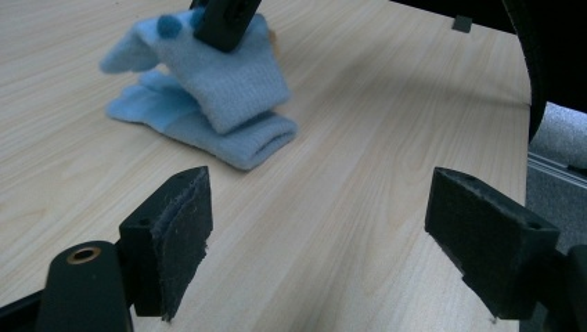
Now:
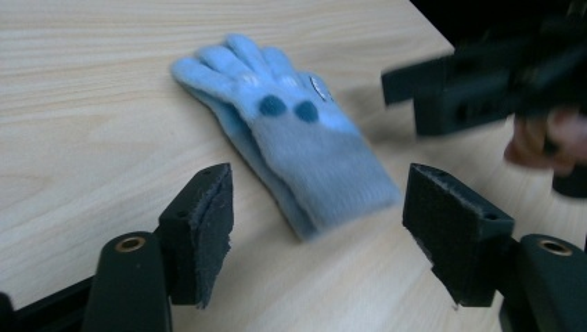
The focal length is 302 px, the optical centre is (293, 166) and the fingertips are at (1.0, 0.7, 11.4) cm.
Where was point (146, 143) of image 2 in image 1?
[104, 164]
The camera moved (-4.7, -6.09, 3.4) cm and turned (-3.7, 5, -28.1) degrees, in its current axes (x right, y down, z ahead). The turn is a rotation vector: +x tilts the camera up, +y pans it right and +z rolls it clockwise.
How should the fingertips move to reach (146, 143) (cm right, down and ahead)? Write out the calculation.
In image 1: (104, 164)
Lens distortion: small
Without the rotation = (104, 164) rotated by (3.7, -5, 28.1) degrees = (94, 42)
Shift in y = 42 - 143 = -101 px
Pixels from centre = 42 - 166 = -124 px
Depth = (focal length × move down - pixels from centre × move ahead) / shift = (302 × (-6.09) - (-124) × 3.4) / (-101) = (-1839.18 - (-421.6)) / (-101) = -1417.58 / (-101) = 14.0 cm
Right of the camera = (x - centre x) × depth / focal length = (146 - 293) × 14.0 / 302 = -6.8 cm
Down from the camera = (y - centre y) × depth / focal length = (143 - 166) × 14.0 / 302 = -1.1 cm
Offset = (right, down, depth) - fingertips = (-6.8, -1.1, 14.0) - (1.0, 0.7, 11.4) = (-7.8, -1.8, 2.6) cm
Would the fingertips close on that exact spot? no
